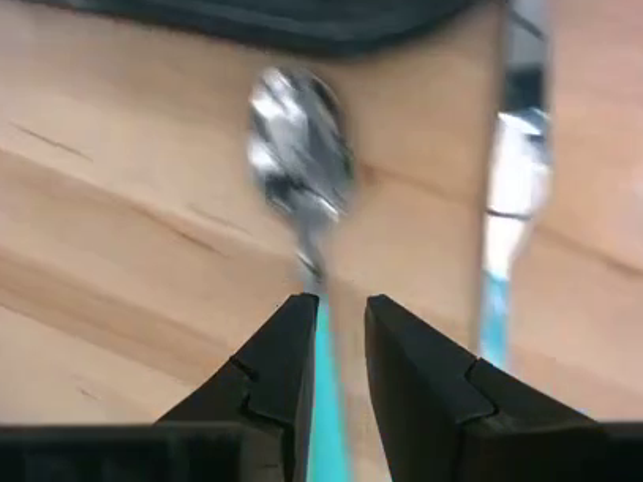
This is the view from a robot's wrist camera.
In this image, the depth of the knife at 512,176 is roughly 18.1 centimetres.
In this image, the depth of the surface at 0,372 is roughly 24.8 centimetres.
In this image, the depth of the spoon at 300,143 is roughly 17.6 centimetres.
In this image, the depth of the surface at 120,210 is roughly 21.8 centimetres.
